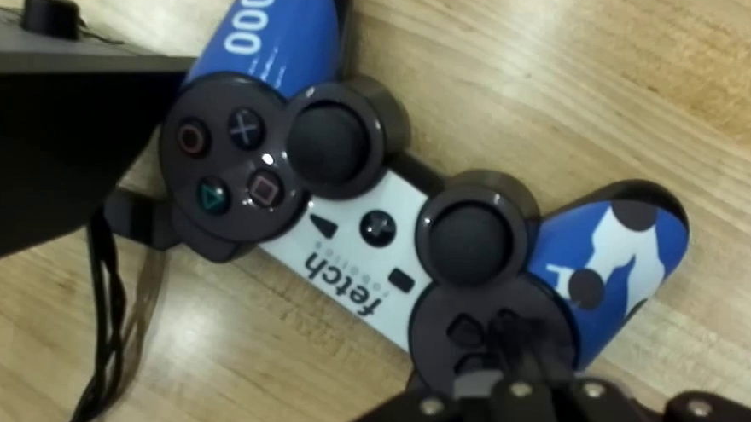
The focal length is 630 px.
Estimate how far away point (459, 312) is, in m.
0.173
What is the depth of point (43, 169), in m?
0.153
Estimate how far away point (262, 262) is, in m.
0.232
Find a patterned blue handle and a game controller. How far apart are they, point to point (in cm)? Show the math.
Patterned blue handle: pixel (274, 43), depth: about 17.1 cm
Game controller: pixel (433, 250), depth: about 16.7 cm
Difference across the image: about 7.1 cm
Depth difference = 17.1 - 16.7 = 0.4 cm
Straight-line distance = sqrt(difference across the image^2 + depth difference^2) = sqrt(7.1^2 + 0.4^2) = 7.1 cm
